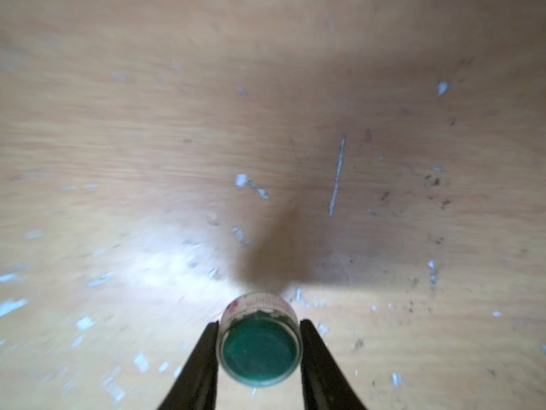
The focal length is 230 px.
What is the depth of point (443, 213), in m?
0.101
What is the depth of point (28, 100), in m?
0.096
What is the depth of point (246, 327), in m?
0.077
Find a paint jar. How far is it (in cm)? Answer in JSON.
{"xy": [258, 339], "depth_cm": 7.8}
